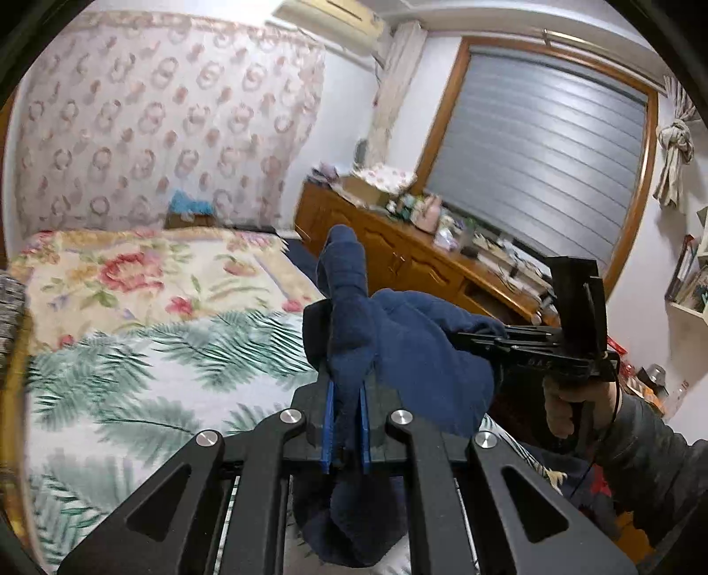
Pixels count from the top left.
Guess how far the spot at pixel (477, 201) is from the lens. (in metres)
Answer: Roughly 1.433 metres.
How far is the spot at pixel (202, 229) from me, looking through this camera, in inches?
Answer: Roughly 45.9 inches.
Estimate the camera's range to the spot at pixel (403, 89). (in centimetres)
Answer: Roughly 153.9 centimetres.
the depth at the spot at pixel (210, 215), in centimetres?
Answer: Roughly 149.7 centimetres.
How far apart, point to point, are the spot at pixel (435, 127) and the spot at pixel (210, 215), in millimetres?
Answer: Roughly 1579 millimetres.
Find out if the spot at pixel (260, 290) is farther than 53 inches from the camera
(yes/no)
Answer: No.
